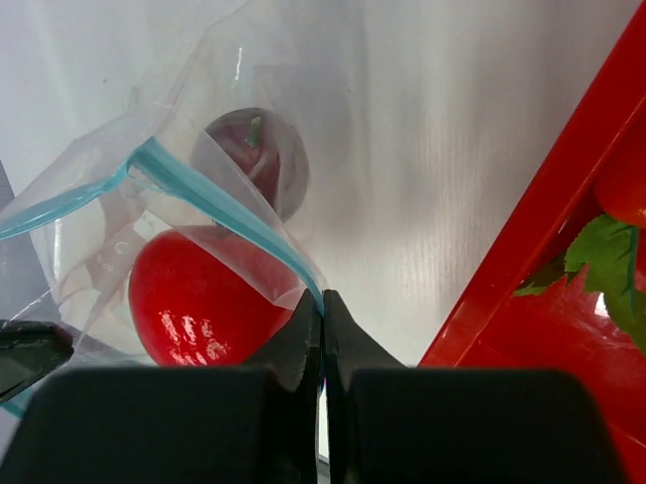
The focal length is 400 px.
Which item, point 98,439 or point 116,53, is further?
point 116,53

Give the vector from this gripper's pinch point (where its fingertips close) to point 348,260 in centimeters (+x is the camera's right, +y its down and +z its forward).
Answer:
(1.6, -1.0, 11.5)

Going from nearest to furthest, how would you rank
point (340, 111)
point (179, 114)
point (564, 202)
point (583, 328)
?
1. point (564, 202)
2. point (583, 328)
3. point (340, 111)
4. point (179, 114)

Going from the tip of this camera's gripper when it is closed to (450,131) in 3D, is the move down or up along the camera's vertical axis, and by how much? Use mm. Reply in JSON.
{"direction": "up", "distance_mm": 77}

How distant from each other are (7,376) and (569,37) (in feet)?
0.828

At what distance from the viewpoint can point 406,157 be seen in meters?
0.216

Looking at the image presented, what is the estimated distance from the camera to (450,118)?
0.196m

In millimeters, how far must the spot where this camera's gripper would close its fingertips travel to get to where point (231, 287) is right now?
41

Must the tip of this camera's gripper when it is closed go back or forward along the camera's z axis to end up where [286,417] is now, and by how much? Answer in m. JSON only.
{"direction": "back", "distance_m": 0.100}

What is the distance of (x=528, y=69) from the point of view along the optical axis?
0.171 m

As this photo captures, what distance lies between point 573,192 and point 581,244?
4.9 centimetres

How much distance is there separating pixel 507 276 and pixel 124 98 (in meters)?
0.338

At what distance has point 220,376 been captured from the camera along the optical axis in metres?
0.034

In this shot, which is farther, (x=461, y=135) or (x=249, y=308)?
(x=461, y=135)

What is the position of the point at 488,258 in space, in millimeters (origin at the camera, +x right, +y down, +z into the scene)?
(54, 4, 132)

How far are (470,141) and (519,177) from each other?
0.029 metres

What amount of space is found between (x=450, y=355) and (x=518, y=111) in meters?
0.114

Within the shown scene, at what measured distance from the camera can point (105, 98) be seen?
34.9cm

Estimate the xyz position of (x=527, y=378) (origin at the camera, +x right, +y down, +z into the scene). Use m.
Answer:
(0.017, 0.011, 0.034)

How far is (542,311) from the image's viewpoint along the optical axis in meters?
0.201

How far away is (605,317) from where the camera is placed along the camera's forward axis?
186mm

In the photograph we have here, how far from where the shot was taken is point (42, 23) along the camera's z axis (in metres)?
0.362

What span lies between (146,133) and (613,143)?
0.975 feet

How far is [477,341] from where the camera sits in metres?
0.147

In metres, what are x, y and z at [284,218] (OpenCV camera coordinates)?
(-0.029, -0.019, 0.269)

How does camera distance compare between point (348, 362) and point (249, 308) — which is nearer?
point (348, 362)

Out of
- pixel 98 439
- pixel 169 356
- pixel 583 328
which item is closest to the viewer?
pixel 98 439
